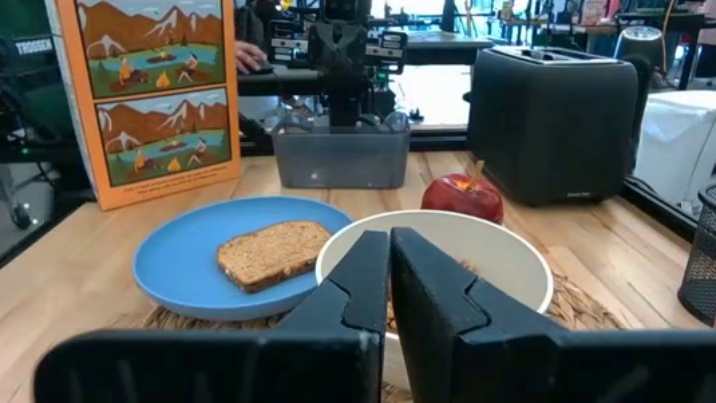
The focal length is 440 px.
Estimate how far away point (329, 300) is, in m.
0.067
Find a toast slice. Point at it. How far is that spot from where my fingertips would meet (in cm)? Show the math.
Where the fingertips would meet: at (393, 239), depth ≈ 10.9 cm
Toast slice: at (269, 255), depth ≈ 39.9 cm
Ahead = object depth - fingertip depth = 39.9 - 10.9 = 29.0 cm
Right of the fingertips ≈ -8.5 cm
Down from the fingertips ≈ 6.4 cm
Total distance = sqrt(ahead^2 + right^2 + down^2) = sqrt(29.0^2 + (-8.5)^2 + 6.4^2) = 30.9 cm
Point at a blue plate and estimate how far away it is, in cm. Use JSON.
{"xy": [181, 277], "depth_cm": 38.1}
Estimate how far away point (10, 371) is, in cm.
30.7
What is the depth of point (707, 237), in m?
0.348
